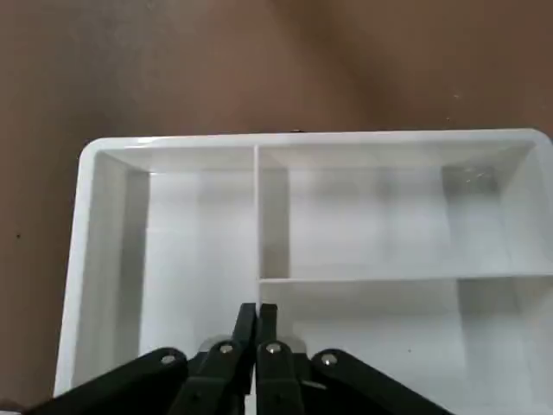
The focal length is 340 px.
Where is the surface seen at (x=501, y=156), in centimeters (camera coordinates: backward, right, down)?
(-18.5, 12.4, -3.1)

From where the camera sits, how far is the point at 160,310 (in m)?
0.184

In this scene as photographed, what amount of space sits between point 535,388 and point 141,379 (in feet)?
0.646

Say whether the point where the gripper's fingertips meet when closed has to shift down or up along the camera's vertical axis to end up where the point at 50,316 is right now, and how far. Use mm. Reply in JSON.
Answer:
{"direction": "down", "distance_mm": 40}

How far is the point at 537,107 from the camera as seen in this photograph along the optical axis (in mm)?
332

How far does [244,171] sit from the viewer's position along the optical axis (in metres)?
0.193

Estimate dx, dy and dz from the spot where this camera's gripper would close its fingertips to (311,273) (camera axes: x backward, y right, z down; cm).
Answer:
(-3.3, 2.7, -1.6)

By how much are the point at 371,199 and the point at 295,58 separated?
202mm

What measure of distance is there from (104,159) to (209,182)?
56 millimetres

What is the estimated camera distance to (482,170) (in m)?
0.195

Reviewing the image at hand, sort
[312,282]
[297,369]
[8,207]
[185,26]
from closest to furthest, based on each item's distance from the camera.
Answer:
[297,369]
[312,282]
[8,207]
[185,26]

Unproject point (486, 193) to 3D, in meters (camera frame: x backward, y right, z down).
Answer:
(-0.194, 0.121, -0.011)

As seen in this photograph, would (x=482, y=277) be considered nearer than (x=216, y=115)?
Yes

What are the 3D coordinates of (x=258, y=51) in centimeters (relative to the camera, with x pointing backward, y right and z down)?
(-33.0, -1.9, -15.9)

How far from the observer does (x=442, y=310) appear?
18.7 cm

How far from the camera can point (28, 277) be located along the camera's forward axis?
29.2 cm

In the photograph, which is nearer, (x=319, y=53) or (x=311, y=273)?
(x=311, y=273)

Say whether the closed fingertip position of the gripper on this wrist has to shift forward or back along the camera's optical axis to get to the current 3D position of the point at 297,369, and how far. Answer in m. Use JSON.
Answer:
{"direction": "back", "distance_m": 0.055}

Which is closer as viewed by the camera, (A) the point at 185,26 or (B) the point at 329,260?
(B) the point at 329,260

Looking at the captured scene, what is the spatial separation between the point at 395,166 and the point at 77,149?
281 mm

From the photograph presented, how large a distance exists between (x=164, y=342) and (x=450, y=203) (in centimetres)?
18.0

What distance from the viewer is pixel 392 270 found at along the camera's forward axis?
192mm

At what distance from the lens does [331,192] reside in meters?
0.195

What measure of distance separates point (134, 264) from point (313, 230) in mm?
102

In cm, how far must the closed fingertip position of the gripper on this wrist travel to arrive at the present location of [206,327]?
4.2

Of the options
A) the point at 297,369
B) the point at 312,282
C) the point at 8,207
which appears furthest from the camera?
the point at 8,207

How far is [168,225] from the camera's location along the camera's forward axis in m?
0.189
